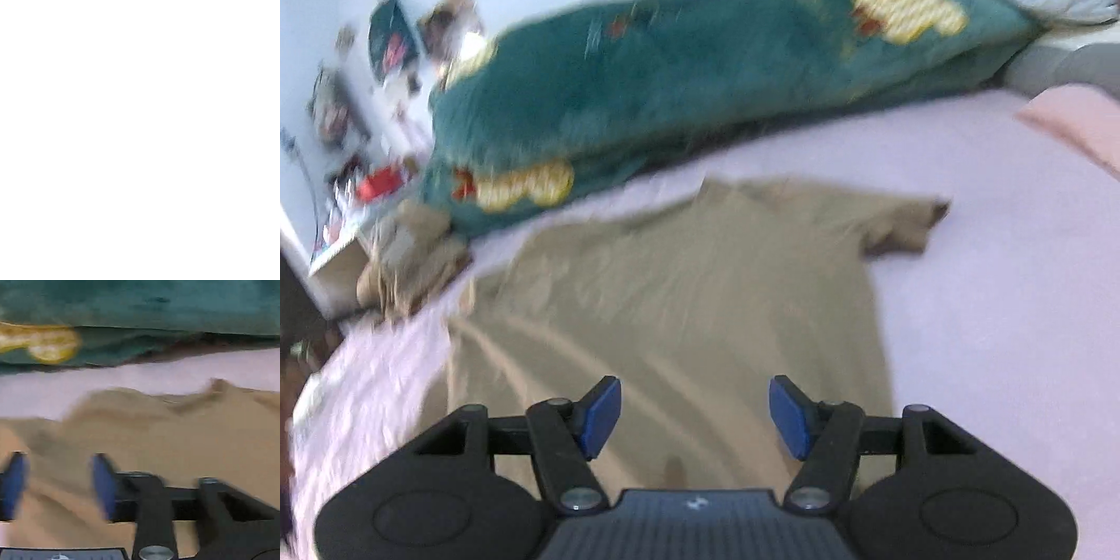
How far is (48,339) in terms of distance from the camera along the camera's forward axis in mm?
569

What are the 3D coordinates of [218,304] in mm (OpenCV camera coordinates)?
(170, -230, 634)

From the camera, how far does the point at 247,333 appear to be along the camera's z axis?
71.7 cm

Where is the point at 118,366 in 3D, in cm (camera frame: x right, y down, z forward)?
(-4.1, -10.4, 63.5)

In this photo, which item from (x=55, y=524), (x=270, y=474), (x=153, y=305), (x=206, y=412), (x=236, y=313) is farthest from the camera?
(x=236, y=313)

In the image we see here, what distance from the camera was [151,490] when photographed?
0.097 m

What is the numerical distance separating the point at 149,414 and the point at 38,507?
0.679ft

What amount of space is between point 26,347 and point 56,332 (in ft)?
0.203

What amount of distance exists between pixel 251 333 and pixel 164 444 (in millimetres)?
453

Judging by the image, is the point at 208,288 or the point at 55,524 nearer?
the point at 55,524

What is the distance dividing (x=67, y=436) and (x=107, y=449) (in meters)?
0.051

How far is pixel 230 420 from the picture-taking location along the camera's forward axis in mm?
468

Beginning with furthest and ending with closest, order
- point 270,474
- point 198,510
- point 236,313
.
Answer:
1. point 236,313
2. point 270,474
3. point 198,510

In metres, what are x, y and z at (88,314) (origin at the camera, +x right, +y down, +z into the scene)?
(-0.087, -0.183, 0.540)

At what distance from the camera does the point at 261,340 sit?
78.2 cm

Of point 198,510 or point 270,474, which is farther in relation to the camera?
point 270,474

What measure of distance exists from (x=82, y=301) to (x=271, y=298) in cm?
45.5

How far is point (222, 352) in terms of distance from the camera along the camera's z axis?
28.55 inches

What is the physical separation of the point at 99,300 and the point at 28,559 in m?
0.531

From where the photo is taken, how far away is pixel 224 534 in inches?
2.84

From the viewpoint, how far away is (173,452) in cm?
39.8

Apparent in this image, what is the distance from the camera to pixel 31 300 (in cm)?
50.2

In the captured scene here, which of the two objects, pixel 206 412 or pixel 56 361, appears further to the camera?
pixel 56 361
